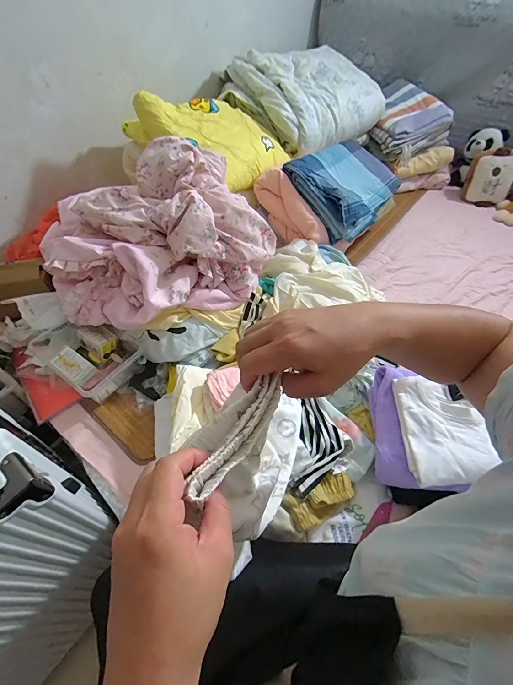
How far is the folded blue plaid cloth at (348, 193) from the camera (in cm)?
95.2
